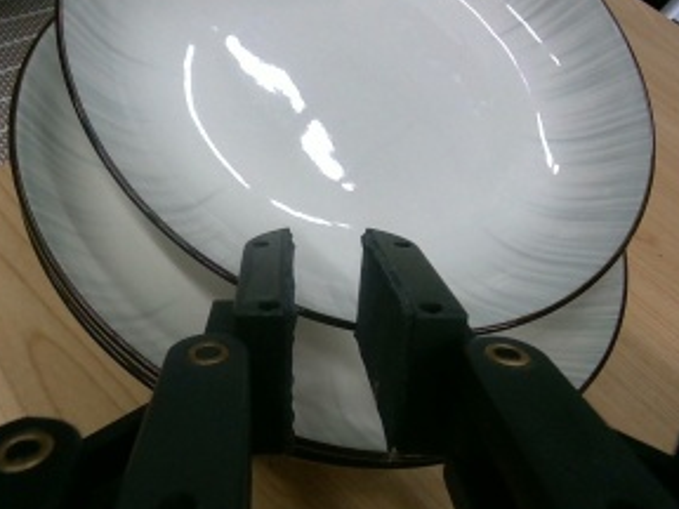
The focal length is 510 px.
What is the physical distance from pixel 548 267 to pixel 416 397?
9.6 centimetres

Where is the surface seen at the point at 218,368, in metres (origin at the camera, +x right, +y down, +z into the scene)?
(-0.016, 0.015, 0.065)

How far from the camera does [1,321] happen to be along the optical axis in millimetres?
125

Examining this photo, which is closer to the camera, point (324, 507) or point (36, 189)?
point (36, 189)

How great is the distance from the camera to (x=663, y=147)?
298 millimetres

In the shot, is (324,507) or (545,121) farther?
(545,121)

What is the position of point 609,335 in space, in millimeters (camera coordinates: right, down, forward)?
(65, 20, 134)

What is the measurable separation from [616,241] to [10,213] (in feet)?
0.585

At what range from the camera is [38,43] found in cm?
11.6

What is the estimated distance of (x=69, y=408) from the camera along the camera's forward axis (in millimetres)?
120

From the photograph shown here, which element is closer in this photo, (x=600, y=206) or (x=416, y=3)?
(x=600, y=206)

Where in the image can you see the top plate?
[366,100]

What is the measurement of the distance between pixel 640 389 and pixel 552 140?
0.094 metres

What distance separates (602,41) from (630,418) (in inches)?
5.31

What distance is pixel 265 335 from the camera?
0.246 ft

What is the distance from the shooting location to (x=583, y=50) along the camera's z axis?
8.05 inches

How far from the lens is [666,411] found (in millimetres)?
192

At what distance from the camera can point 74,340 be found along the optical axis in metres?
0.129
